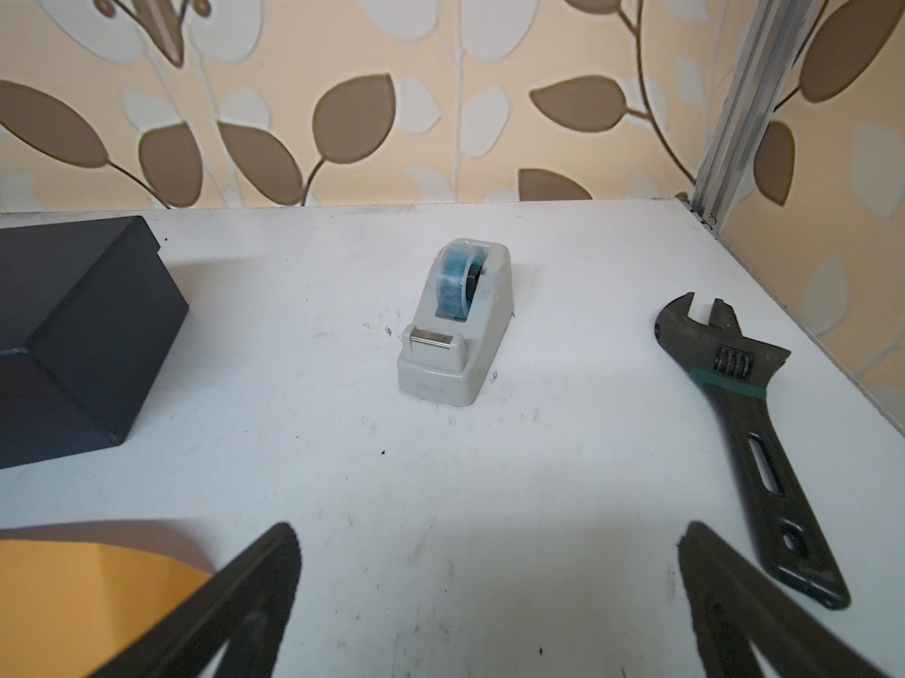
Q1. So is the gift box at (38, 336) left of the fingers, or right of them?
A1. Left.

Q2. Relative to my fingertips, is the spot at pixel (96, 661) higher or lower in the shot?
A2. Lower.

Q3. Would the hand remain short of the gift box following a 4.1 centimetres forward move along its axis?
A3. Yes.

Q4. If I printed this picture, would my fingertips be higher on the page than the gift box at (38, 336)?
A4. No.

